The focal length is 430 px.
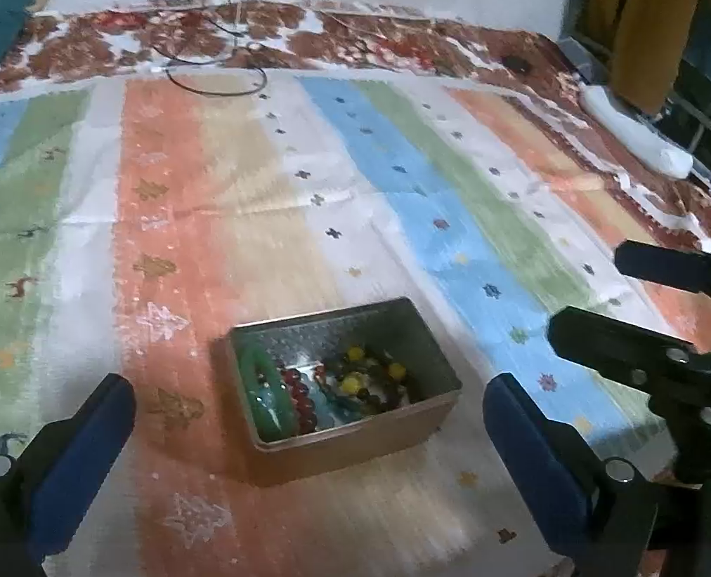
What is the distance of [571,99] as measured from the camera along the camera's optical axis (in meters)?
1.07

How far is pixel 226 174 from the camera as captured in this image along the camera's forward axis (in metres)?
0.50

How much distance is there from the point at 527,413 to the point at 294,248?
0.36m

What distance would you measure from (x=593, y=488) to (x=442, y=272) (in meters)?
0.40

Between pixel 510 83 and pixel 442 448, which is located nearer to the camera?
pixel 442 448

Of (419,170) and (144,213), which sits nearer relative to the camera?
(144,213)

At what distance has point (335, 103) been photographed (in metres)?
0.70

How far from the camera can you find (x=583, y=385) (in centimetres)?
38.7

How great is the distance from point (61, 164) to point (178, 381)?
14.11 inches

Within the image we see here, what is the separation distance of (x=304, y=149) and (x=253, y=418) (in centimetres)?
42.6

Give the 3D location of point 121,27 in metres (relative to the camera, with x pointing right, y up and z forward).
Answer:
(-0.514, 0.586, 0.736)

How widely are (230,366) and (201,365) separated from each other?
0.075 feet

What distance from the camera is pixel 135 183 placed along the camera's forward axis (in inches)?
17.57

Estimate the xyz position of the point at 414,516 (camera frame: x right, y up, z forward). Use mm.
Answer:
(44, -156, 266)

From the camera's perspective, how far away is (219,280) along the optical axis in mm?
382

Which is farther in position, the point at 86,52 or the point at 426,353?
the point at 86,52

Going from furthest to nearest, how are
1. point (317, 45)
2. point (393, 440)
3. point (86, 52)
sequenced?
1. point (317, 45)
2. point (86, 52)
3. point (393, 440)

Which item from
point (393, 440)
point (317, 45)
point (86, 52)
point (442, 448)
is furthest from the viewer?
point (317, 45)

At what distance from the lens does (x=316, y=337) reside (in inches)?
12.59

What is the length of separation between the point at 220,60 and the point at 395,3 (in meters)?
0.61

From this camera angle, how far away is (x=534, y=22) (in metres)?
1.19

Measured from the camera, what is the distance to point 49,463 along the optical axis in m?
0.07

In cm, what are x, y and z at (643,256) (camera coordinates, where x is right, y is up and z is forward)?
(15.0, 1.4, 18.7)
